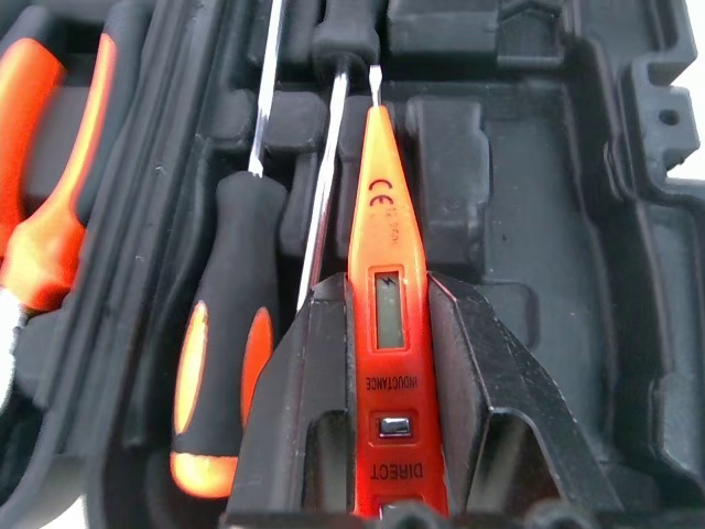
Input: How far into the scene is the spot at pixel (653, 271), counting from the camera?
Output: It's about 10.4 cm away.
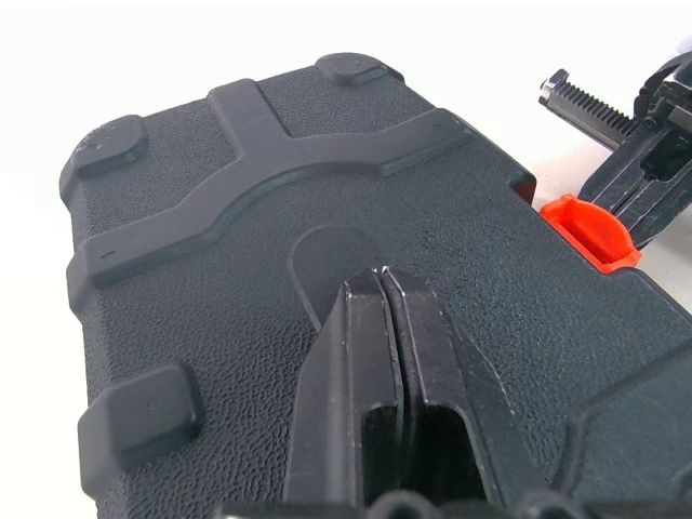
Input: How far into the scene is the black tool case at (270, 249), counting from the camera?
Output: It's about 12.2 cm away.
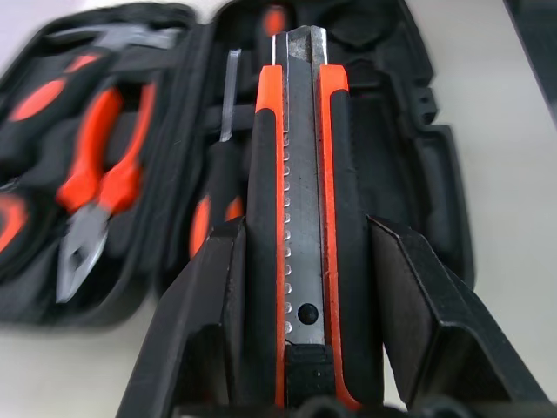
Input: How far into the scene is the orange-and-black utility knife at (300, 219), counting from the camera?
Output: It's about 8.8 cm away.
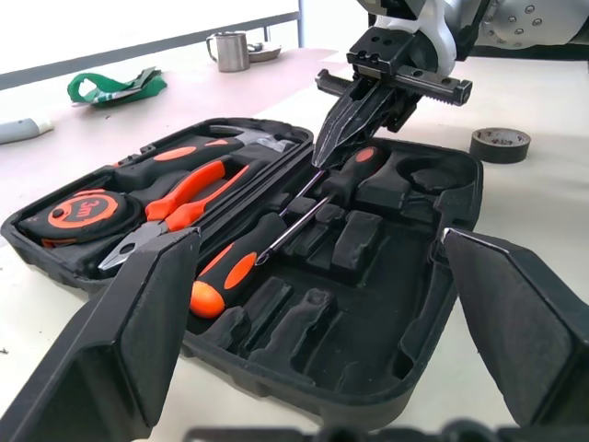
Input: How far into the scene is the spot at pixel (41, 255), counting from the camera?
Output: It's about 20.5 cm away.
